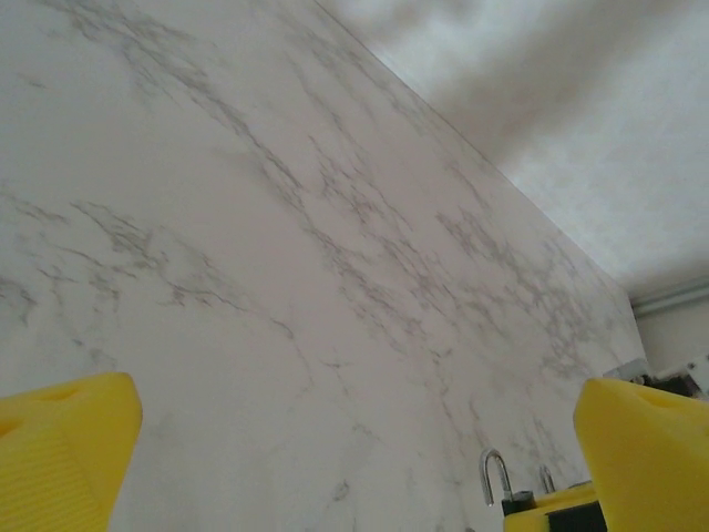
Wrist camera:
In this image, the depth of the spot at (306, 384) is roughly 0.254 m.
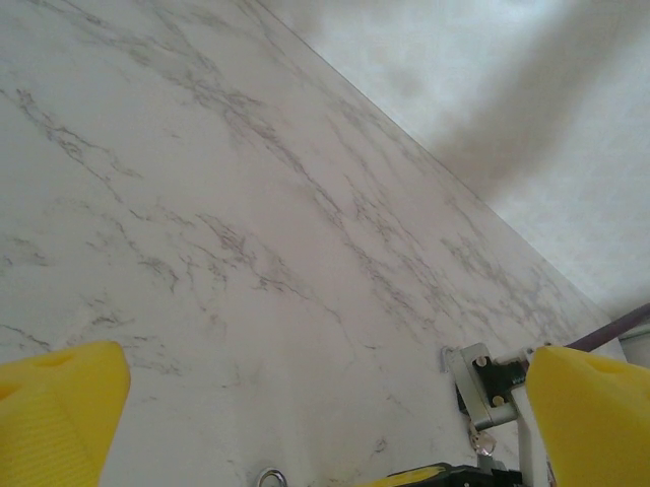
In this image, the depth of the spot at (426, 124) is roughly 0.559 m.
